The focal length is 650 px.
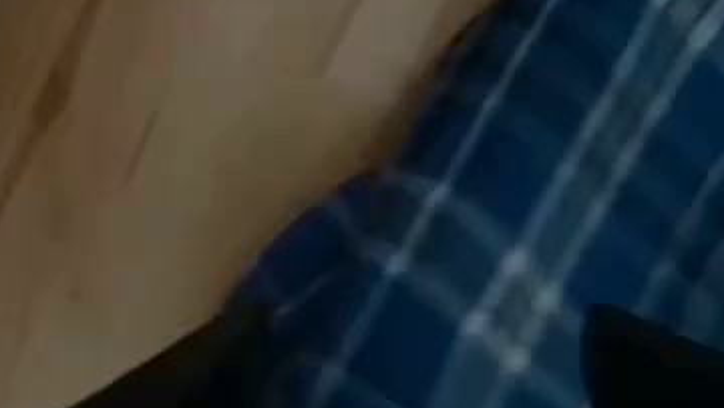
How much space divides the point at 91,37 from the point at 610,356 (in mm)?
163

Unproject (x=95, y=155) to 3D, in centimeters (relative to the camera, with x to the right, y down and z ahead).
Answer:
(-7.7, -1.4, 18.9)

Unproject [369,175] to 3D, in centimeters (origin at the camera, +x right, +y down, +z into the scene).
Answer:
(0.2, -0.8, 18.8)

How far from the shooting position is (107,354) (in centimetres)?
19.3

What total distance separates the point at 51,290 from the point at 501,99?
138mm

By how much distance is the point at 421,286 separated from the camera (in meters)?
0.16

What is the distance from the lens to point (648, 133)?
188mm

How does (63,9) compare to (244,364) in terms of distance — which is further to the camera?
(63,9)

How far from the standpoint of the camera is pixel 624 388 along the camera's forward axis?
90 millimetres

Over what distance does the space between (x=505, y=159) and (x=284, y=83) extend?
2.77 inches

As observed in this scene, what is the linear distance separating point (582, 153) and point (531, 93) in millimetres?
23

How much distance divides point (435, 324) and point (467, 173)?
0.04 metres

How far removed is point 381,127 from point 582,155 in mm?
59

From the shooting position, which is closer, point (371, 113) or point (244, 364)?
point (244, 364)

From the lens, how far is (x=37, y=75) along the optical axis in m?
0.19

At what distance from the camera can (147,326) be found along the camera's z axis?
194 mm

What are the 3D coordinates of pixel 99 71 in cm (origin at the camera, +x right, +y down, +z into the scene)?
(-7.5, -3.8, 18.8)

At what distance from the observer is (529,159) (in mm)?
170

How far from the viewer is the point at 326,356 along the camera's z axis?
0.508 feet

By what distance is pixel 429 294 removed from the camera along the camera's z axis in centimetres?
16.1
